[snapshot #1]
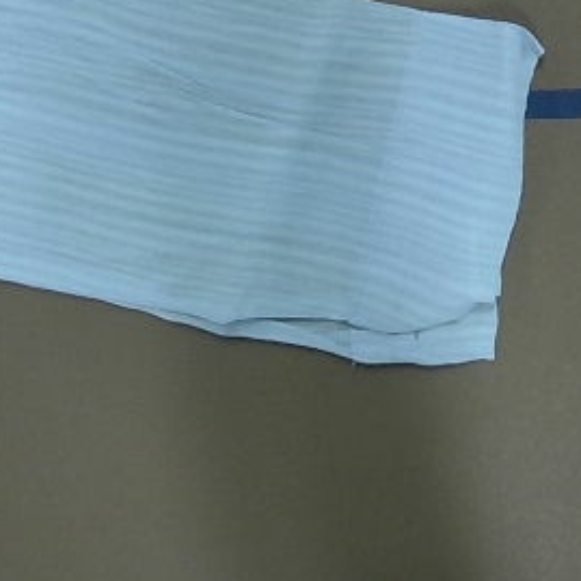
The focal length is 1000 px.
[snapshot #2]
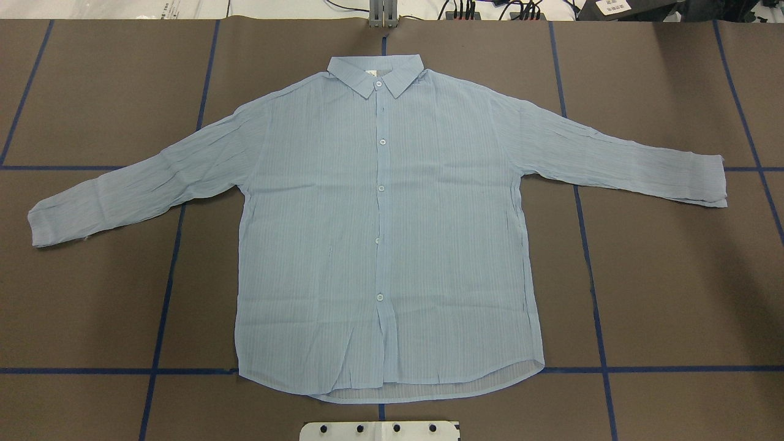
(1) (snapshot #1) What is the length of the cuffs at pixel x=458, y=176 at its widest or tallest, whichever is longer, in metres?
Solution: 0.117 meters
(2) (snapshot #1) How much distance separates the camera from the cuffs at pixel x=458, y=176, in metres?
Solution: 0.341 meters
